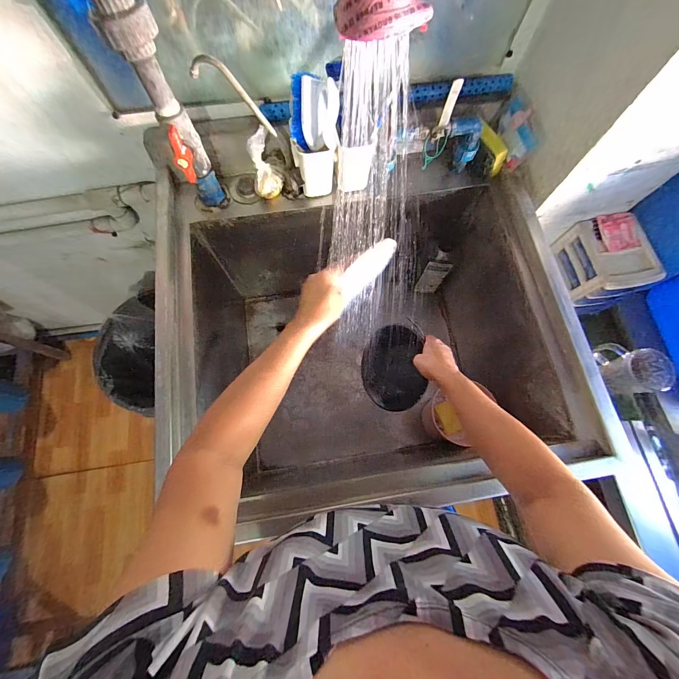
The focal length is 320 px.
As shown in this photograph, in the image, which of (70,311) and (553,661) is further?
(70,311)

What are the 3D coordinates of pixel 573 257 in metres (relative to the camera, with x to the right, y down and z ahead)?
(0.561, -0.197, 0.762)

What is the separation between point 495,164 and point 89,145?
0.83 metres

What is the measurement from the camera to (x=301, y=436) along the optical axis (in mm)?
933

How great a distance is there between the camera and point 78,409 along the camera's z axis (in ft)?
4.85

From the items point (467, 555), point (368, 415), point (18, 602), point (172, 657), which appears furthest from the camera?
point (18, 602)

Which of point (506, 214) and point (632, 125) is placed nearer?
point (632, 125)

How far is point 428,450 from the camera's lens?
914 mm

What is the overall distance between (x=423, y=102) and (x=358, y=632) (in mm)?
795

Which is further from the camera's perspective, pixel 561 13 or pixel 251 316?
pixel 251 316

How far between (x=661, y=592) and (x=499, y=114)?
785 mm

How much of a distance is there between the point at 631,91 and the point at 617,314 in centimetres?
61.6

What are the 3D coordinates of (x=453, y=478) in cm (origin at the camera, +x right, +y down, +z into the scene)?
(17.9, 21.8, 49.8)

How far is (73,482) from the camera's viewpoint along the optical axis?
4.424ft

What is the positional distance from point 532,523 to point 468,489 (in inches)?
4.50

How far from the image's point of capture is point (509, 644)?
0.19 m

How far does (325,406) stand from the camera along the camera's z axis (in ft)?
3.11

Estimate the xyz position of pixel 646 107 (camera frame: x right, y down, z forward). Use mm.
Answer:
(424, -322, 440)

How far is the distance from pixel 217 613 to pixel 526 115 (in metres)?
0.82

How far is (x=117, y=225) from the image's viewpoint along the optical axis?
0.86 m

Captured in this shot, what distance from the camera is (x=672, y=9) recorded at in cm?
37.5

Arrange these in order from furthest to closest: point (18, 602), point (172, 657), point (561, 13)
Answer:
point (18, 602), point (561, 13), point (172, 657)

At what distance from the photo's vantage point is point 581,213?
27.40 inches
